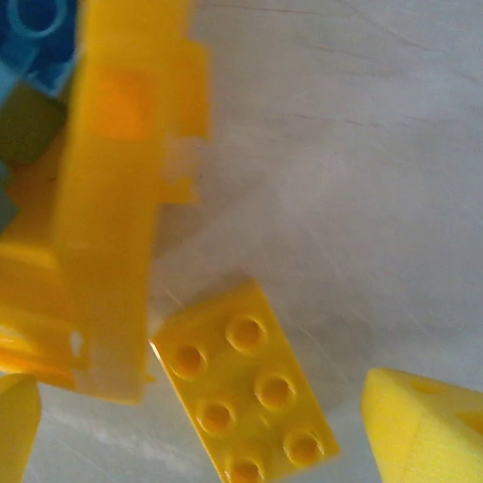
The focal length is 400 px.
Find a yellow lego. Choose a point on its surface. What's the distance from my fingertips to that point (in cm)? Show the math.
Where the fingertips would meet: pixel (198, 392), depth ≈ 9.3 cm
Yellow lego: pixel (227, 357), depth ≈ 10.0 cm
Ahead = object depth - fingertip depth = 10.0 - 9.3 = 0.7 cm
Right of the fingertips ≈ 0.7 cm
Down from the fingertips ≈ -0.6 cm
Straight-line distance = √(ahead² + right² + down²) = √(0.7² + 0.7² + (-0.6)²) = 1.2 cm
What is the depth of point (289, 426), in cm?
10.0
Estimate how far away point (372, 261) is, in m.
0.115
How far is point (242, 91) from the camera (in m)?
0.115
